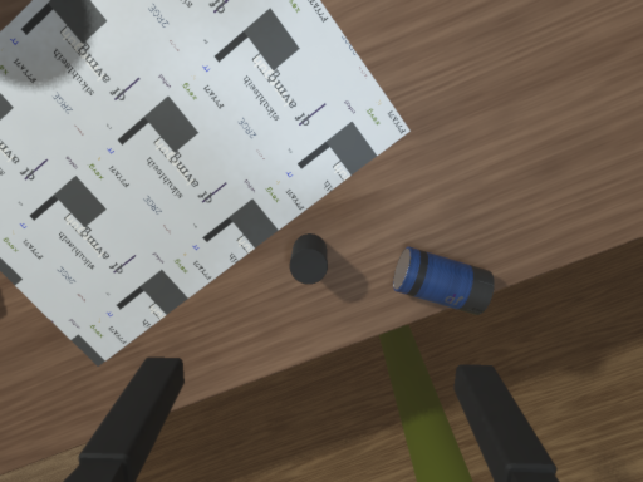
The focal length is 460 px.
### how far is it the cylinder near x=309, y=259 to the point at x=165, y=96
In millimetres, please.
145 millimeters

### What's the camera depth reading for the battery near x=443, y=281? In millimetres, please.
305 millimeters

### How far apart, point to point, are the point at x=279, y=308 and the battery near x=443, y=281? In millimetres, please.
123 millimeters

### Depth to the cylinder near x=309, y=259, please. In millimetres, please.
295 millimeters

